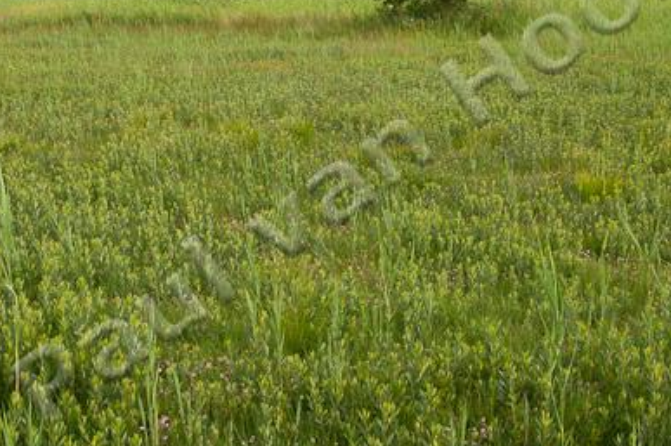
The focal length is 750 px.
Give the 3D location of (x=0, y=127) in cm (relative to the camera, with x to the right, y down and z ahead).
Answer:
(-382, -109, 834)

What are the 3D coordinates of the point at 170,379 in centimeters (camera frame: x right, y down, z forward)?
(-68, 64, 308)

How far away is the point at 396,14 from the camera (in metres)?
20.9

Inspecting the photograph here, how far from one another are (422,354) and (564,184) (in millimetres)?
3254

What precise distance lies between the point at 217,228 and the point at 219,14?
65.7ft

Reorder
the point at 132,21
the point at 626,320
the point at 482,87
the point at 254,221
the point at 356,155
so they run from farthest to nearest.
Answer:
the point at 132,21 → the point at 482,87 → the point at 356,155 → the point at 254,221 → the point at 626,320

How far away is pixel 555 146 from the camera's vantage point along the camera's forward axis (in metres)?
7.11

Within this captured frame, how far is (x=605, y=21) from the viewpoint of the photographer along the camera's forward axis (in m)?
20.0

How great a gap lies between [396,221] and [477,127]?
3440 millimetres

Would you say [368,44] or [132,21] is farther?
[132,21]

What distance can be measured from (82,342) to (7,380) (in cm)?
32

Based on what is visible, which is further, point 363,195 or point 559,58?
point 559,58

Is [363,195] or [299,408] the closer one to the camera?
[299,408]

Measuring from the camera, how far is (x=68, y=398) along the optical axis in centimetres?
271

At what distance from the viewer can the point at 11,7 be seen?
33200mm

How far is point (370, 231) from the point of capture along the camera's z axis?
16.2 feet

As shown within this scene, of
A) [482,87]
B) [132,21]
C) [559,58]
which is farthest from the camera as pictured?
[132,21]

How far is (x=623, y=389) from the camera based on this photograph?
2.86 meters

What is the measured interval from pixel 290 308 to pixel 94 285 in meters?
1.22

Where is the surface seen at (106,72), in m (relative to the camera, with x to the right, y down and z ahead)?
(-4.06, -2.68, 13.03)

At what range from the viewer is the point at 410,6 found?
20.9 m

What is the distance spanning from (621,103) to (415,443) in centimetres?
750

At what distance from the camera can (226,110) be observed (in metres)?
9.37
